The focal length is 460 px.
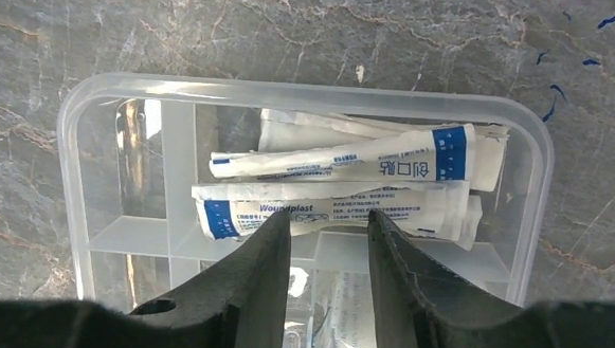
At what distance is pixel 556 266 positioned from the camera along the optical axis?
0.17 m

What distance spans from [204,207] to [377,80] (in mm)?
73

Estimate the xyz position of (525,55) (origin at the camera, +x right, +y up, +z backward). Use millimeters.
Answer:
(74, 40, -150)

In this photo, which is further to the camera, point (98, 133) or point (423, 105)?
point (98, 133)

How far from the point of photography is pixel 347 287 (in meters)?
0.16

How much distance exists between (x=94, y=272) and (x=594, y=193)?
0.20 m

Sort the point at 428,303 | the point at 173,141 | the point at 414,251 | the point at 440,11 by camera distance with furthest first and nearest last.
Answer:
the point at 173,141
the point at 440,11
the point at 414,251
the point at 428,303

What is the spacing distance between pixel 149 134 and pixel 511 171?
5.28 inches

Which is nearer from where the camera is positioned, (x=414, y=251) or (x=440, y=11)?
(x=414, y=251)

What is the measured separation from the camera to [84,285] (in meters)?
0.19

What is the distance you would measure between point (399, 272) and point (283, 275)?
44mm

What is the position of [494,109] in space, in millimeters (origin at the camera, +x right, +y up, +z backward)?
(64, 22, -153)

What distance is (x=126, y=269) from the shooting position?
192 millimetres

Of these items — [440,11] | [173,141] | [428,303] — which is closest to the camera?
[428,303]

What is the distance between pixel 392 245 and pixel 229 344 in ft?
0.17

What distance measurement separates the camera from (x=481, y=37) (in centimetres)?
15.0

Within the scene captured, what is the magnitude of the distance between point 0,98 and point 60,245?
61 mm

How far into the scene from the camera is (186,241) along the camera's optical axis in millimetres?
181

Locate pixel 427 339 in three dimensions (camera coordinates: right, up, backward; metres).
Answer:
(0.016, -0.022, -0.060)

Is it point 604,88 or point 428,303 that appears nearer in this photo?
point 428,303

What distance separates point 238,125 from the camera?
0.552ft

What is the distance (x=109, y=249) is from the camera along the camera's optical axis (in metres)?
0.18

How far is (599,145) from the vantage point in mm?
157
